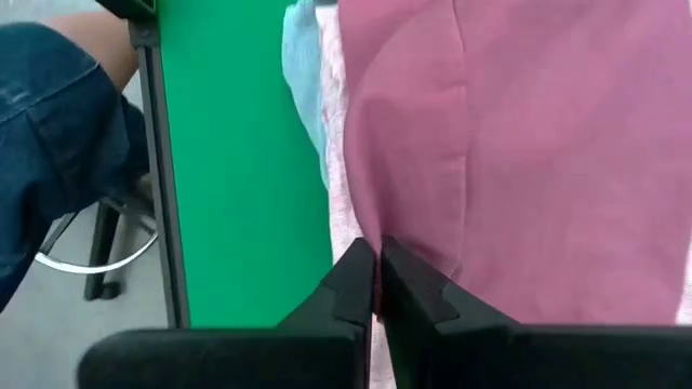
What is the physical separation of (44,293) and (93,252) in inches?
12.48

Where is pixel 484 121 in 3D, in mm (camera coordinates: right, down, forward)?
(59, -31, 147)

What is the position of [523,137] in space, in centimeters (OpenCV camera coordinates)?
(7.7, -2.4, 15.0)

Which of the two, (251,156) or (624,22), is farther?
(251,156)

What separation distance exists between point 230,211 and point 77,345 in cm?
122.7

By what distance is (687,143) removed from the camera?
0.522 feet

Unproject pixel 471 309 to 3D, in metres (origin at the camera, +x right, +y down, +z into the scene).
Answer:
(0.022, 0.020, 0.061)

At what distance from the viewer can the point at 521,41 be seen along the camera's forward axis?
0.15 meters

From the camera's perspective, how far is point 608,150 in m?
0.16

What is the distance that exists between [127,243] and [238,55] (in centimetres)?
100.8

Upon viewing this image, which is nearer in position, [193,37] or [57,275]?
[193,37]

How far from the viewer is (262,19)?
0.29m

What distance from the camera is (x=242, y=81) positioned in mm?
299

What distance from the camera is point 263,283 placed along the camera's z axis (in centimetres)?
30.4

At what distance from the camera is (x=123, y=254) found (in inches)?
42.38

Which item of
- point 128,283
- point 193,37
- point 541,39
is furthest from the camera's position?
point 128,283

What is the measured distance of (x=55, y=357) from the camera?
1.13 m

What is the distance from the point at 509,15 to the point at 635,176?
3.71 inches

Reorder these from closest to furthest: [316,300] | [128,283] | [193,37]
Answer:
[316,300] → [193,37] → [128,283]

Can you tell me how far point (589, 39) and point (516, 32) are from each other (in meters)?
0.04

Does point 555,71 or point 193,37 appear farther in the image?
point 193,37

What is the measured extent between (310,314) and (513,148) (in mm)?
124

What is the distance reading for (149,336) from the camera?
0.04 m
